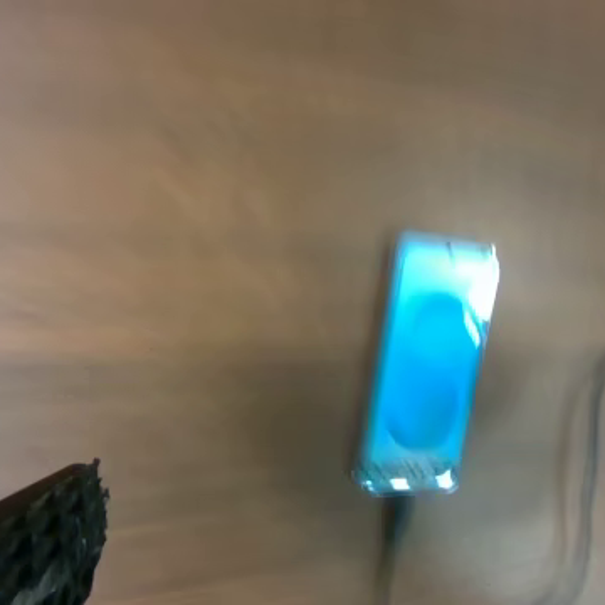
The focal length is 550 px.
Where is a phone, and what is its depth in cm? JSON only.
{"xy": [444, 269], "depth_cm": 30.4}
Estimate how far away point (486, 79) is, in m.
0.30
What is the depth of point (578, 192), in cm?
35.2
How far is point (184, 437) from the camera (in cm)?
25.6
